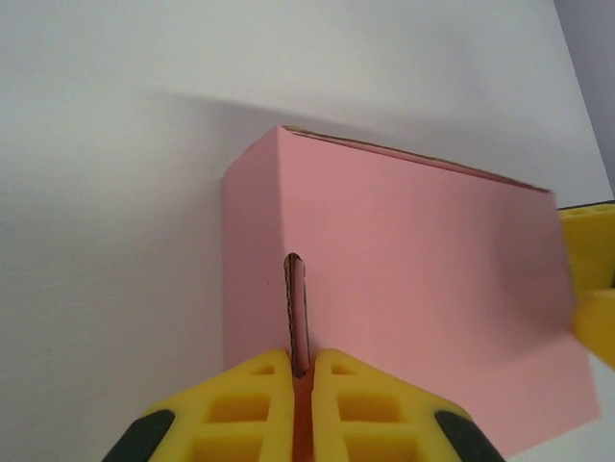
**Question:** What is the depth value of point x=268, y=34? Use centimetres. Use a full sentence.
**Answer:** Point x=268, y=34 appears at a camera distance of 16.6 centimetres.

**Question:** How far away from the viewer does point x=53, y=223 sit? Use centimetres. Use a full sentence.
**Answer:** In this image, the depth of point x=53, y=223 is roughly 9.9 centimetres.

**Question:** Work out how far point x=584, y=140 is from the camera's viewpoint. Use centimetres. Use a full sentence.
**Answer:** Point x=584, y=140 is at a depth of 51.5 centimetres.

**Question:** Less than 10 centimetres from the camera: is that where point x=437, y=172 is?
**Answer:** No.

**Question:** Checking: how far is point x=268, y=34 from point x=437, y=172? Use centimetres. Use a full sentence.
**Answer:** Between point x=268, y=34 and point x=437, y=172, the distance is 9.7 centimetres.

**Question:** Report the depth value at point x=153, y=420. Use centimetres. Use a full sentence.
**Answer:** The camera is separated from point x=153, y=420 by 6.0 centimetres.

